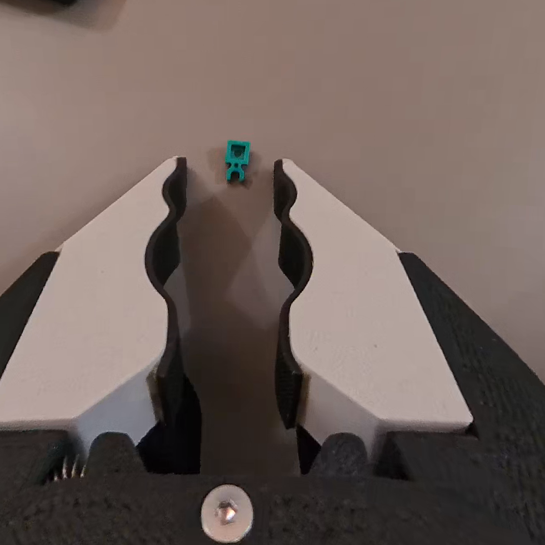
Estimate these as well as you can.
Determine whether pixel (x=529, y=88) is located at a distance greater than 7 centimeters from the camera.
Yes.
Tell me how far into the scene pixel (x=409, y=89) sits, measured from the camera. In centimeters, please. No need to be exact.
About 16 centimeters.
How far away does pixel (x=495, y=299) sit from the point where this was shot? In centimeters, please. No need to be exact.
About 15 centimeters.
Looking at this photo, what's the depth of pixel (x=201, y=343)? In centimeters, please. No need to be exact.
About 14 centimeters.
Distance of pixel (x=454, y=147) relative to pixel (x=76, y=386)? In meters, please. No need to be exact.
About 0.15 meters.
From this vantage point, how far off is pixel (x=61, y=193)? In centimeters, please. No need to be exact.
About 14 centimeters.
